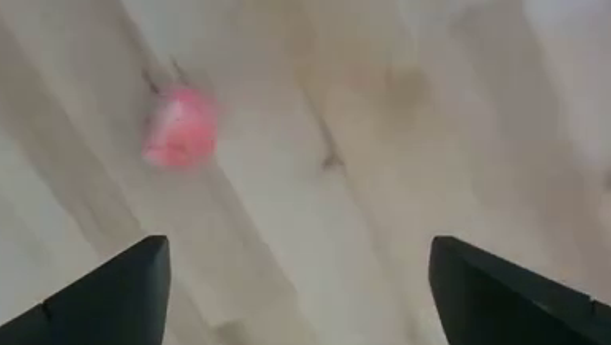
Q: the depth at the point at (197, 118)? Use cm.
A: about 17.3 cm
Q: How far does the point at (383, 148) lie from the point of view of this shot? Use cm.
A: about 20.2 cm
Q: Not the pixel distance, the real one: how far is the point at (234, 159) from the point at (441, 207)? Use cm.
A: about 8.6 cm
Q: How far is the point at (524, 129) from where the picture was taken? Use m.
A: about 0.205 m
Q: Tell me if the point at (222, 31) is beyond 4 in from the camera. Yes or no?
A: yes
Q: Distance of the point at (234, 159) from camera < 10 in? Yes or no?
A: yes
